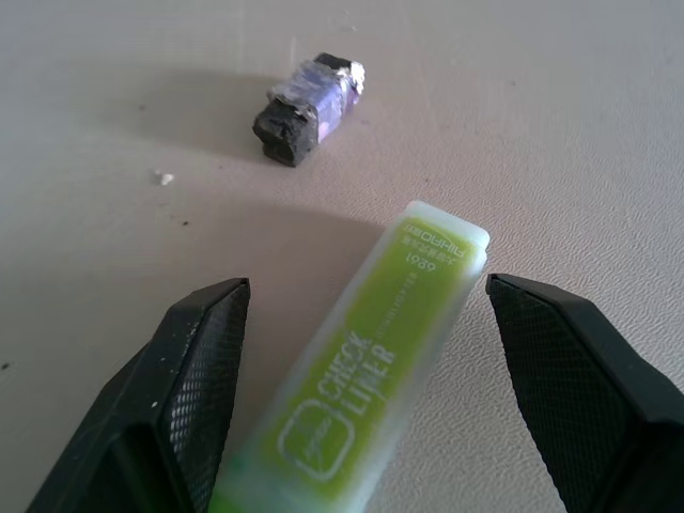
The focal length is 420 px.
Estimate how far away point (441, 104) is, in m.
0.15
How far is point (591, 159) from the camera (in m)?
0.14
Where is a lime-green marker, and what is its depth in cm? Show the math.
Pixel: (368, 363)
Opposite edges: (304, 349), (414, 405)
Span in the image = √((414 - 304)² + (405 - 349)²) = 123 px
Real span ≈ 2.4 cm
Depth = focal length × real span / span in the image = 420 × 2.4 / 123 = 8.2 cm
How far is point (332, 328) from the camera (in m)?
0.09
